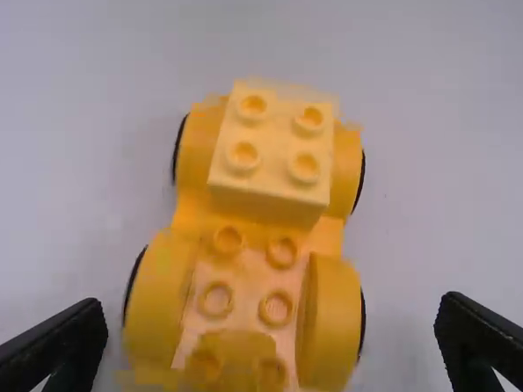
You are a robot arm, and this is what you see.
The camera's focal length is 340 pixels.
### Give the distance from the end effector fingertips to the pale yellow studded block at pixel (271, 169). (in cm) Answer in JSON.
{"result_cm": 4.0}

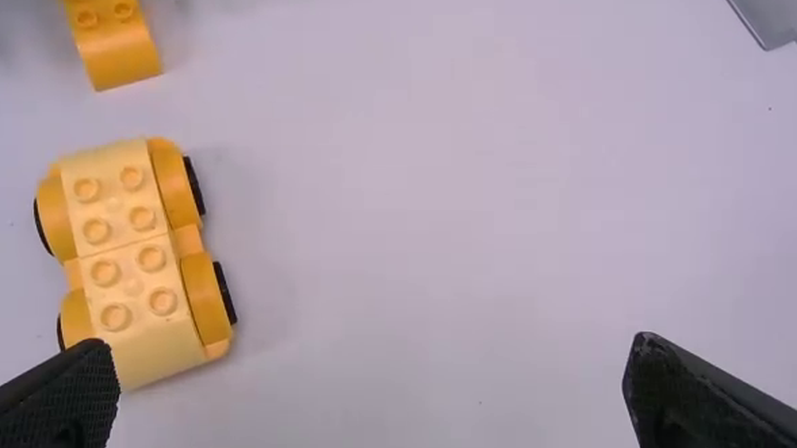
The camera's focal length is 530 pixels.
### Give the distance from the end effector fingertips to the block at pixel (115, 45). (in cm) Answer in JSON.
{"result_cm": 20.3}

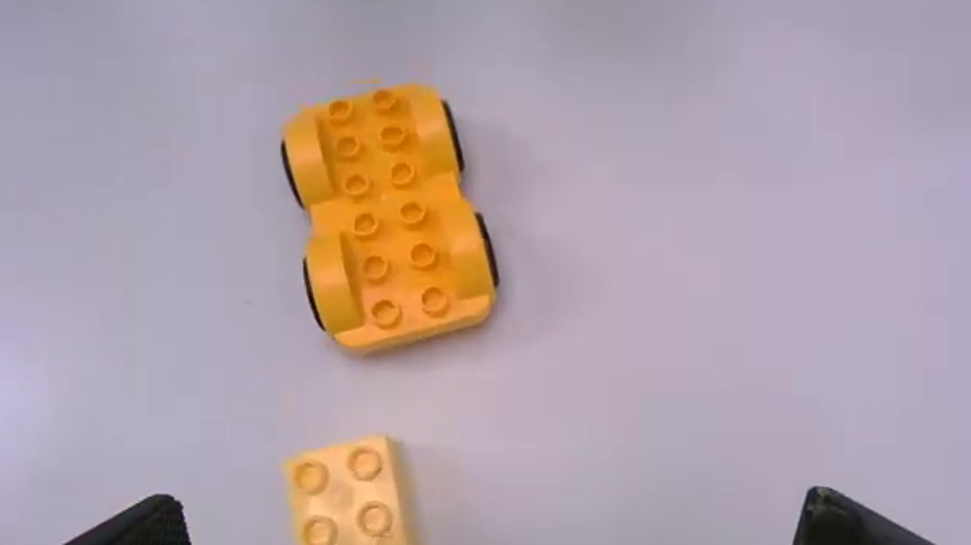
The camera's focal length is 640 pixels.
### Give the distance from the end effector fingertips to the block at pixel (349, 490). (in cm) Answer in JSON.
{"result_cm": 9.8}

